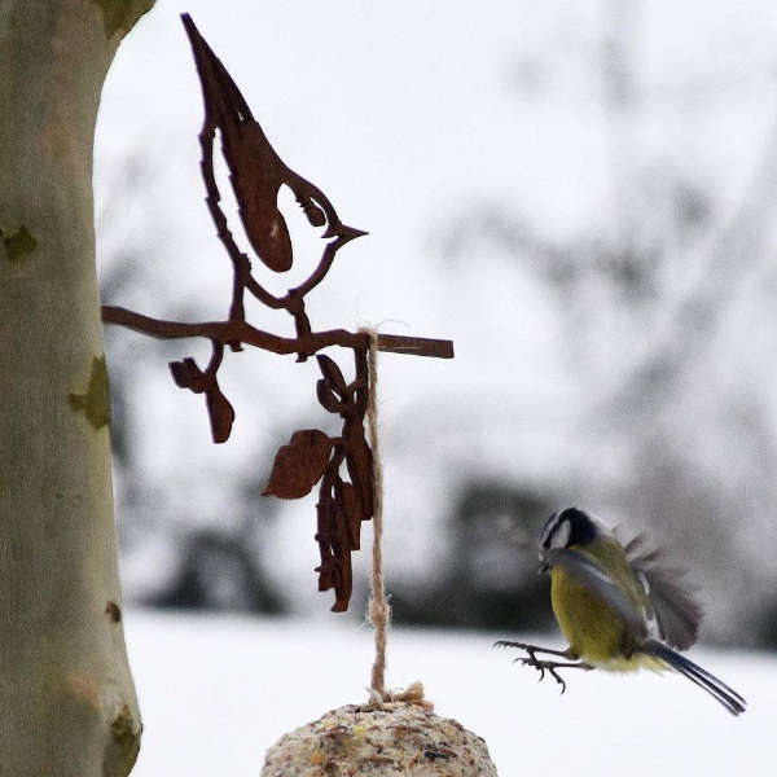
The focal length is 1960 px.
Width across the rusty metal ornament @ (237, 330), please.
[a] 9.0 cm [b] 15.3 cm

[b]

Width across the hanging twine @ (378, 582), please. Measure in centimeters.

0.4 cm

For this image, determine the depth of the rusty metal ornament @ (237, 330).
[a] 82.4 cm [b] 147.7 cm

[a]

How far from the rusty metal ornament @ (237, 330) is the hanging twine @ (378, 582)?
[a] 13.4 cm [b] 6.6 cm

[a]

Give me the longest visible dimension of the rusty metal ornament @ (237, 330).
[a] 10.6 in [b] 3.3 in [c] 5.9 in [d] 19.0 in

[a]

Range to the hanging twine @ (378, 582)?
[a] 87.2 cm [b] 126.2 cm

[a]

